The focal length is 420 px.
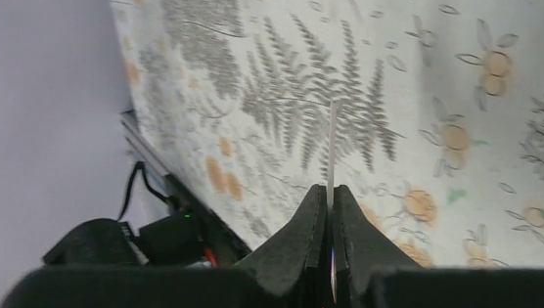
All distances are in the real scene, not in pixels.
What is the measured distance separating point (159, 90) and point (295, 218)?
1.371 ft

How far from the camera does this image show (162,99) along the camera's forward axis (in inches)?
19.62

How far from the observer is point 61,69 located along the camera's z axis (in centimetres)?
66.1

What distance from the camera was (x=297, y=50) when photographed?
0.241 meters

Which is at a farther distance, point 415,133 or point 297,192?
point 297,192

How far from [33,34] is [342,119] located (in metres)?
0.559

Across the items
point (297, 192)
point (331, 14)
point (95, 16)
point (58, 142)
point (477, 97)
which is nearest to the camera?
point (477, 97)

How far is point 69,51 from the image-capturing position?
0.657 m

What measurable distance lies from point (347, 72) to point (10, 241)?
697 millimetres

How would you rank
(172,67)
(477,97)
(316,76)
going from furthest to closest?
(172,67) → (316,76) → (477,97)

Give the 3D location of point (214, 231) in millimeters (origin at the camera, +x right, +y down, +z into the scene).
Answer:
(-60, 83, 474)

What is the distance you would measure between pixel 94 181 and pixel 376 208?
636 millimetres

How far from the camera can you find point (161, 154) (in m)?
0.588

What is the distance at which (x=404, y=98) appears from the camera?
0.598 feet

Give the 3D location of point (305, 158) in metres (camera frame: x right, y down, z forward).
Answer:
(0.022, 0.003, 0.272)

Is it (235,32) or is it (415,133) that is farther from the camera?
(235,32)

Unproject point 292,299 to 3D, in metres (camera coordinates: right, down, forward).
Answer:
(0.002, 0.014, 0.042)

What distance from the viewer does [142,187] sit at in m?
0.739

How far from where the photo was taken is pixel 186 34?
0.377 m

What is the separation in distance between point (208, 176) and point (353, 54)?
0.280m

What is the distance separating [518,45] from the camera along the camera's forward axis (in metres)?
0.130

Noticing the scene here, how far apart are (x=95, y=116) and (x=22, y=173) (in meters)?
0.131
